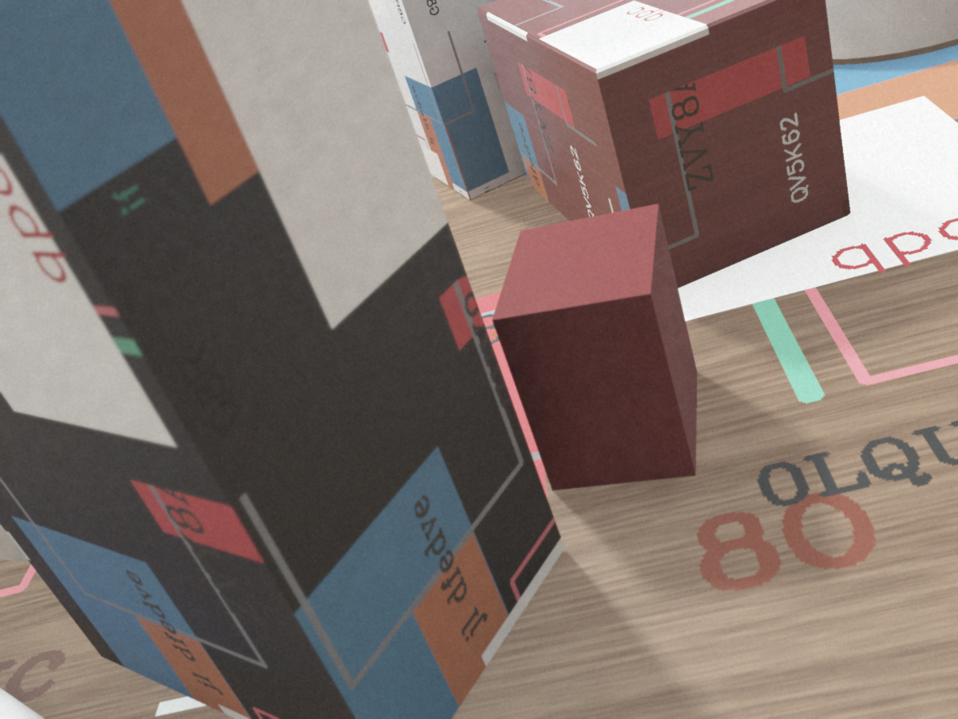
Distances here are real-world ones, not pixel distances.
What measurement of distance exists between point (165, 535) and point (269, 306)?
4.7cm

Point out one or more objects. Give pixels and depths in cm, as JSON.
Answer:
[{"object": "box", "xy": [678, 116], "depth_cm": 27.1}]

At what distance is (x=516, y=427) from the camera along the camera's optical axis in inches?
7.89

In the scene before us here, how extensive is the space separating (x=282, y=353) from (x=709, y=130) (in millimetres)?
171

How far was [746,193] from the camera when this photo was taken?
288mm

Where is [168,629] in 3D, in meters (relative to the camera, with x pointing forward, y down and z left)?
(0.196, 0.054, 0.062)

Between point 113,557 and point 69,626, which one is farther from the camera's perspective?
point 69,626

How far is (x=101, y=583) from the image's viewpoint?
20.1cm

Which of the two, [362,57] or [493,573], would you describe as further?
[493,573]

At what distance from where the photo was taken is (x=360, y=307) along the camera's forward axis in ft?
0.528

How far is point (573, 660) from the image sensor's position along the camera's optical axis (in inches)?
7.66

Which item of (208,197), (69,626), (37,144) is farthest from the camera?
(69,626)

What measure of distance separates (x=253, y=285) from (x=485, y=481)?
7.0cm

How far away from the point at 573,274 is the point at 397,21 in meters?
0.200

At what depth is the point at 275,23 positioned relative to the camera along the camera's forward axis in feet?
0.466

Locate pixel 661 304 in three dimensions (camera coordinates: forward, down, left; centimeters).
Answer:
(21.4, -1.2, -4.0)

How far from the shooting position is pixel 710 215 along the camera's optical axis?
0.288 metres

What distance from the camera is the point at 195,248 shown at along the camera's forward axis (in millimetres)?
134
